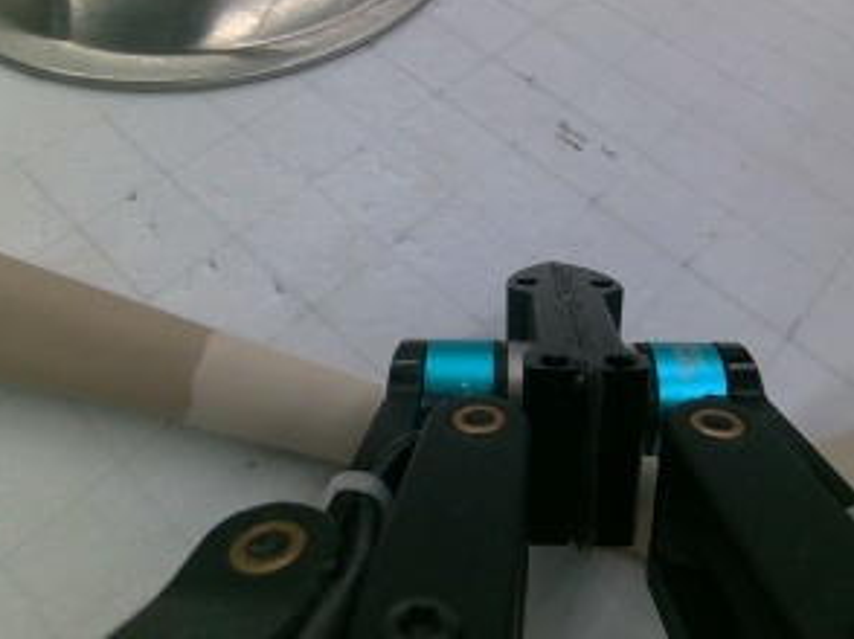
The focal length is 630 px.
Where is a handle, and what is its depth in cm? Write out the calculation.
Location: (56, 335)
Edges: (99, 402), (133, 300)
Size in the image = sqrt((133 - 99)^2 + (402 - 300)^2) = 108 px
Physical size ≈ 1.8 cm
Distance = focal length * physical size / size in the image = 630 * 1.8 / 108 = 10.5 cm
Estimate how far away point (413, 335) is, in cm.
11.8
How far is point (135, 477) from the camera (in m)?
0.10
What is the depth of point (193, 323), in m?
0.10
